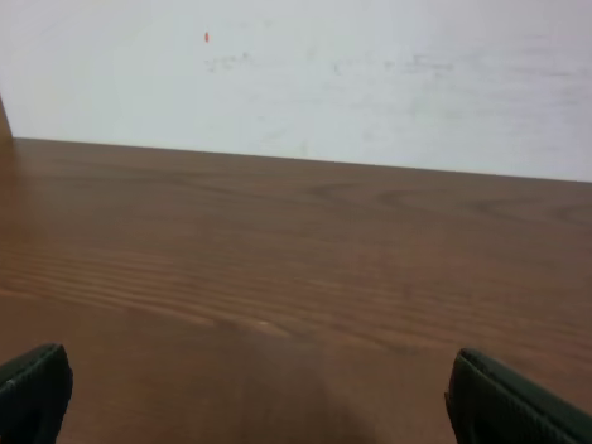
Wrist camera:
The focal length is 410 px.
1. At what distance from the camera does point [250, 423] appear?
That's 0.257 meters.
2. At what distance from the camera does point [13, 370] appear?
That's 0.073 meters.
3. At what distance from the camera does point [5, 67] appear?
That's 0.584 meters.
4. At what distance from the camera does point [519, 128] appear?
That's 0.578 meters.
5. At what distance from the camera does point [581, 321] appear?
That's 0.360 meters.
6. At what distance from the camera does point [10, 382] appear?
That's 0.070 meters.
